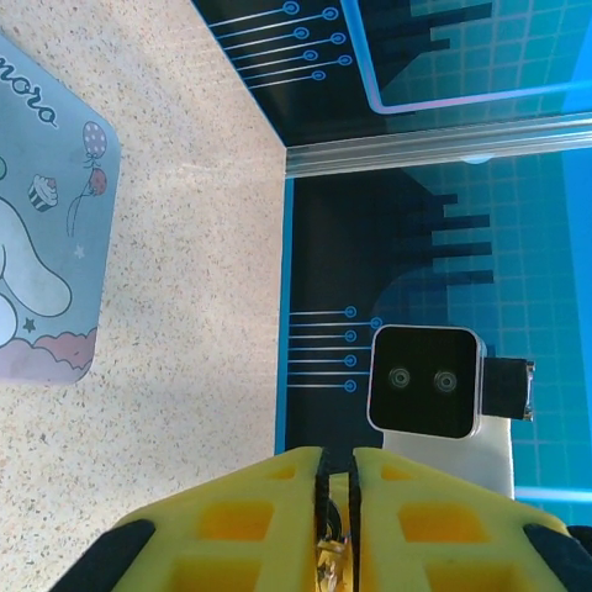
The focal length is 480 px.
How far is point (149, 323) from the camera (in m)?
0.39
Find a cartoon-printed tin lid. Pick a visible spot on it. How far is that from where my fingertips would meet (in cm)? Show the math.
Where the fingertips would meet: at (338, 471), depth ≈ 9.3 cm
Cartoon-printed tin lid: at (12, 222), depth ≈ 18.2 cm
Forward = object depth − fingertip depth = 18.2 − 9.3 = 8.9 cm
Right of the fingertips ≈ -12.3 cm
Down from the fingertips ≈ -6.2 cm
Total distance = √(forward² + right² + down²) = √(8.9² + (-12.3)² + (-6.2)²) = 16.4 cm
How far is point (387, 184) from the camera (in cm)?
76.4
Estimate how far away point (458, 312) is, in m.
0.69
